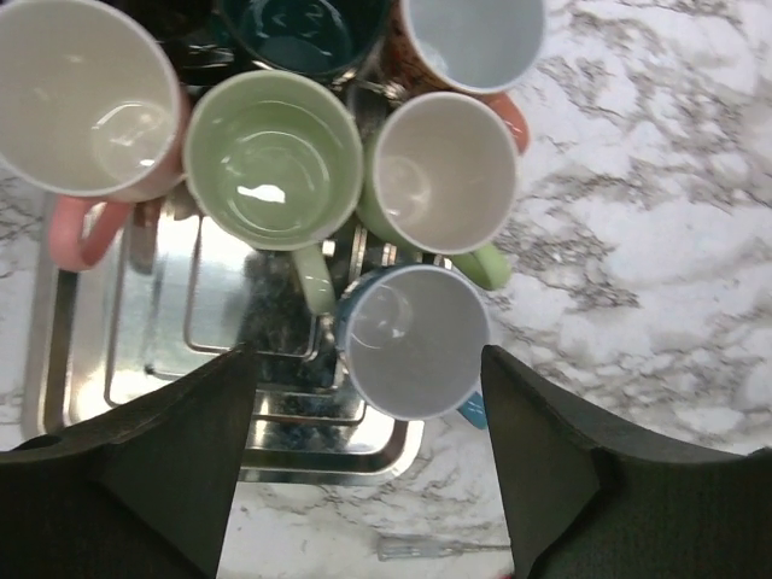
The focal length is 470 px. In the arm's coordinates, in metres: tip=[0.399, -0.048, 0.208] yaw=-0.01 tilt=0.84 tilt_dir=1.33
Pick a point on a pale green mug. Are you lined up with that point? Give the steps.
Pale green mug: at (440, 181)
Where the gripper would land if lowered straight down: (326, 319)
Offset right in the picture ≈ 0.086 m
Offset up in the picture ≈ 0.087 m
Picture right, in the arm's axes = (cos(yaw), sin(yaw)) = (cos(-0.01), sin(-0.01)) = (1.000, -0.010)
Picture up, in the arm's axes = (-sin(yaw), cos(yaw)) = (0.010, 1.000)
Move = offset right * picture right + offset up * picture up = 0.086 * (1.000, -0.010) + 0.087 * (0.010, 1.000) = (0.087, 0.086) m
Target = tip + move = (0.399, -0.048) + (0.087, 0.086) = (0.486, 0.038) m
Length of the move = sqrt(0.087^2 + 0.086^2) = 0.122 m
Lined up (within 0.02 m)? 0.122 >= 0.02, so no
